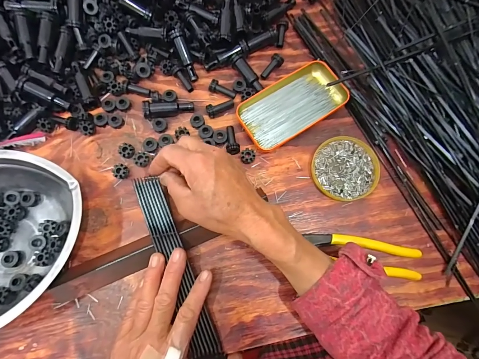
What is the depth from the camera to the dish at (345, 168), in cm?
35.9
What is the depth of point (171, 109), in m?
0.363
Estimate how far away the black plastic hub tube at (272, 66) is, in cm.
39.5
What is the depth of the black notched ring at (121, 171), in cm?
35.6
